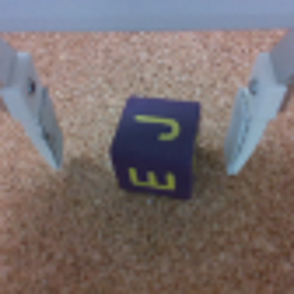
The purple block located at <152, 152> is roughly 34 millimeters across.
